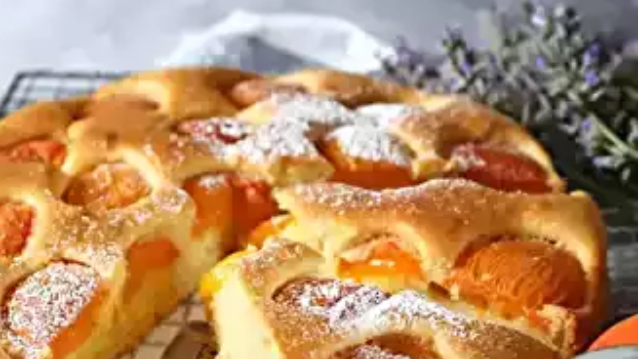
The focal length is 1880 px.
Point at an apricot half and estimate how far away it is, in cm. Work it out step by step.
Position in the image: (500, 168)
Edges: (453, 155), (549, 186)
Apparent size = sqrt((549 - 453)^2 + (186 - 155)^2) = 101 px
Real size: about 3.8 cm
Distance = focal length * real size / apparent size = 1880 * 3.8 / 101 = 70.7 cm
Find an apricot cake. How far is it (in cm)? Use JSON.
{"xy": [186, 203], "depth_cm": 69.9}
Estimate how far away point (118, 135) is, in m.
0.725
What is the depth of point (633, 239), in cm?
73.0
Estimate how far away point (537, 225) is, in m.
0.667
